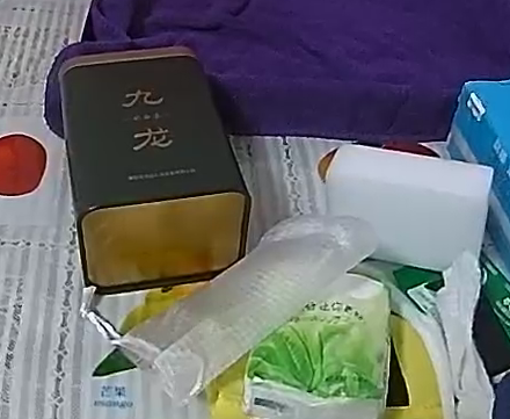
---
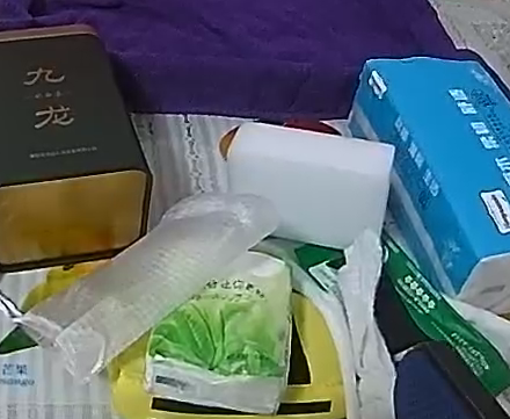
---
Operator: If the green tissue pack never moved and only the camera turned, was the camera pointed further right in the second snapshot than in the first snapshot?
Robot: yes
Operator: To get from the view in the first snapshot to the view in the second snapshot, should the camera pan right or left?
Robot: right
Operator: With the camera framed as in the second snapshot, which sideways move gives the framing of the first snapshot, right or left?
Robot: left
